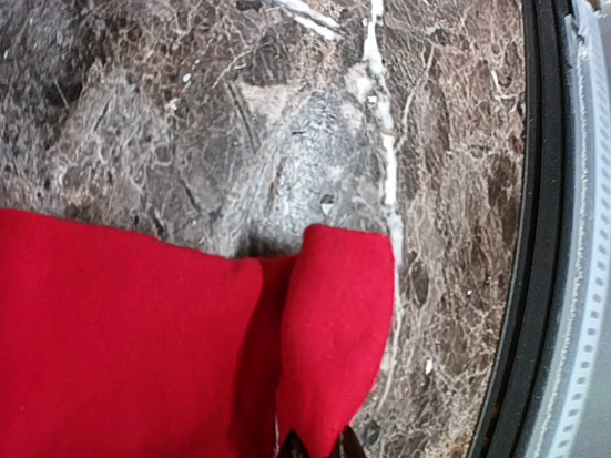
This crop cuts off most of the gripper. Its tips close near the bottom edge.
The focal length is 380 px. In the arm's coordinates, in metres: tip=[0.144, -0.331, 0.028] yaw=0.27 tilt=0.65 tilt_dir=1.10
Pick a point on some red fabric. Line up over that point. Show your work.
Red fabric: pixel (135, 363)
Spot straight below the gripper: (292, 414)
Gap right in the image ~ -0.043 m
Gap up in the image ~ 0.023 m
Image right, in the arm's axes = (cos(yaw), sin(yaw)) = (cos(0.27), sin(0.27)) = (0.964, 0.267)
Image up, in the arm's axes = (-sin(yaw), cos(yaw)) = (-0.267, 0.964)
Move = gap right * image right + gap up * image up = -0.043 * (0.964, 0.267) + 0.023 * (-0.267, 0.964) = (-0.048, 0.011) m
Goal = tip + move = (0.144, -0.331) + (-0.048, 0.011) = (0.096, -0.320) m
Length of the move = sqrt((-0.048)**2 + 0.011**2) = 0.049 m
Lined up already (within 0.02 m)? 0.049 >= 0.02, so no
